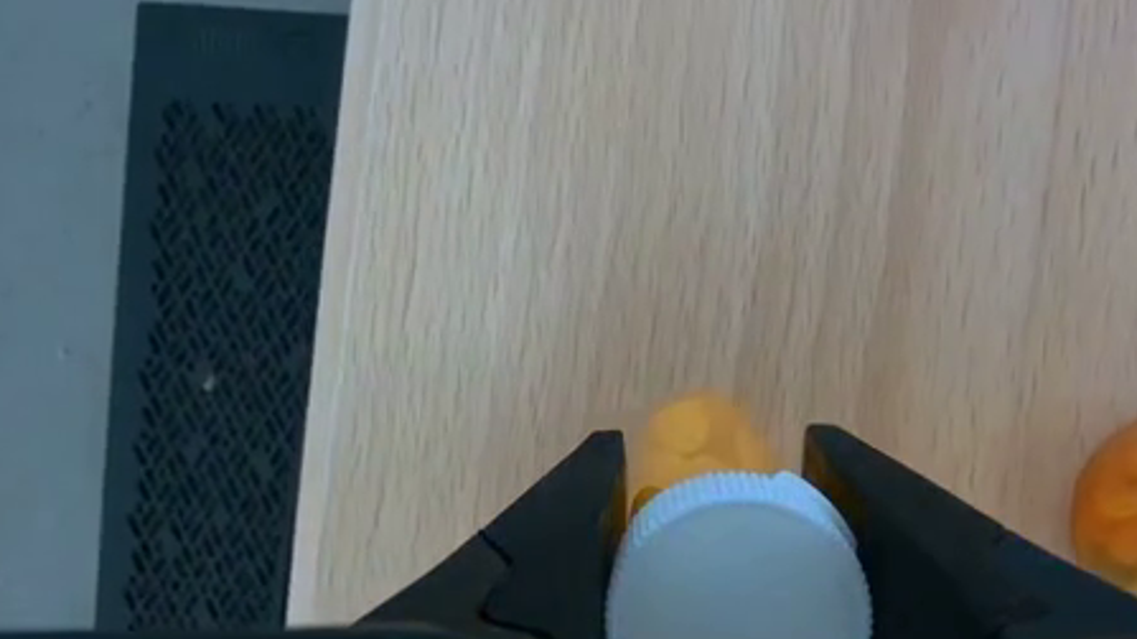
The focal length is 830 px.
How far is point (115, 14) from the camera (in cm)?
118.9
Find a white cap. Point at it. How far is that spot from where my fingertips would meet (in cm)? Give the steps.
Where the fingertips would meet: pixel (713, 467), depth: about 11.0 cm
White cap: pixel (738, 599), depth: about 7.5 cm
Forward = object depth - fingertip depth = 7.5 - 11.0 = -3.5 cm
Right of the fingertips: about -0.1 cm
Down from the fingertips: about 0.6 cm
Distance = sqrt(forward^2 + right^2 + down^2) = sqrt((-3.5)^2 + (-0.1)^2 + 0.6^2) = 3.6 cm
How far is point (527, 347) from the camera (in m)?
0.150
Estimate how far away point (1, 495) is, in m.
1.211
